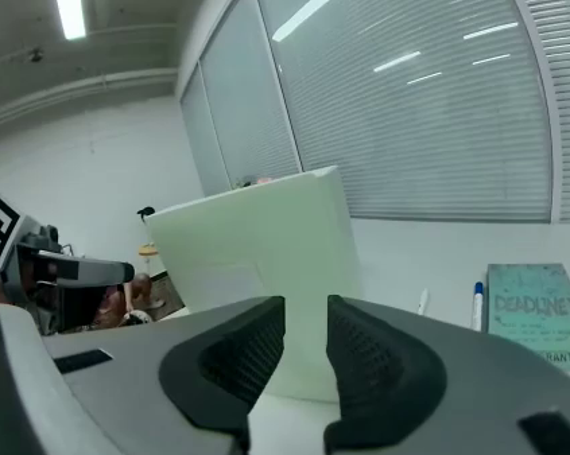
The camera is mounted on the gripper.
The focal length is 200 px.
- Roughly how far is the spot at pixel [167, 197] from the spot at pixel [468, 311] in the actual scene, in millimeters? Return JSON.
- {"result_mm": 3338}
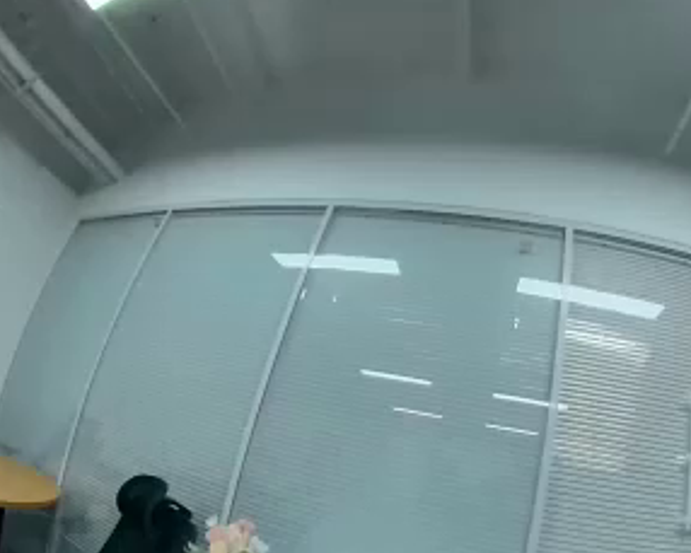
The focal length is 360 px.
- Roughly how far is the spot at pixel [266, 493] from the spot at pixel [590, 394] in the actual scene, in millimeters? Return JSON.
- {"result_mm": 1300}
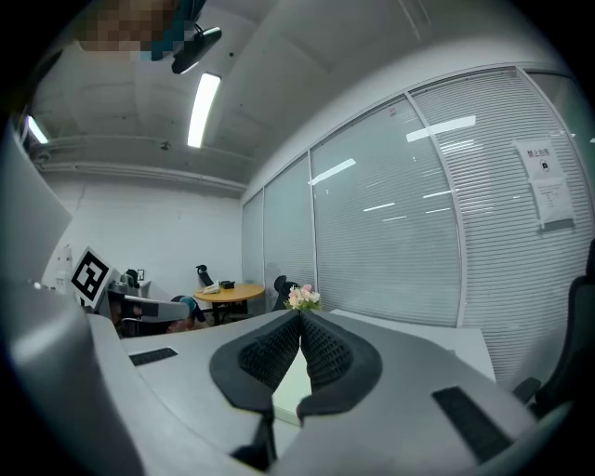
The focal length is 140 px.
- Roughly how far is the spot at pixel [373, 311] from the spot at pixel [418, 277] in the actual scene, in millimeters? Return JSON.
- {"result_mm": 409}
